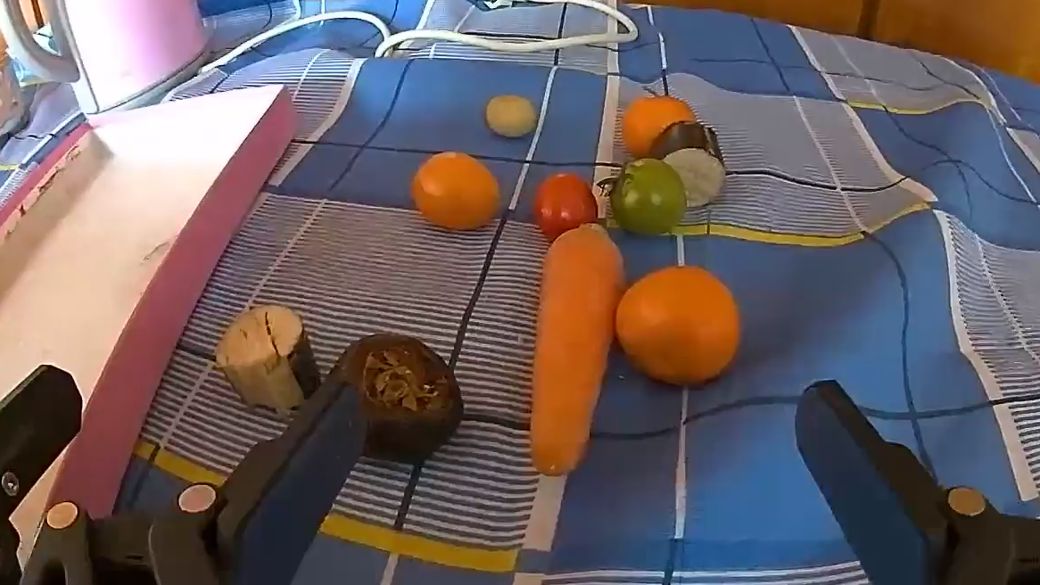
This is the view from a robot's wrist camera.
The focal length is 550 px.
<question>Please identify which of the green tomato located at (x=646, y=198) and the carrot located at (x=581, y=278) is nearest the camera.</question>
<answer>The carrot</answer>
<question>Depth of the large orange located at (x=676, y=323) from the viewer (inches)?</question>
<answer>6.5 in</answer>
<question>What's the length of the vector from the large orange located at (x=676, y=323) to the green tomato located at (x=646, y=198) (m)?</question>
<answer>0.076 m</answer>
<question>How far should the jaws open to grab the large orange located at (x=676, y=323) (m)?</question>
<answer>0.039 m</answer>
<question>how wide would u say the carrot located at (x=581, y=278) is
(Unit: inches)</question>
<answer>0.9 in</answer>
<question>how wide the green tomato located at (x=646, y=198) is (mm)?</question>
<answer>32 mm</answer>
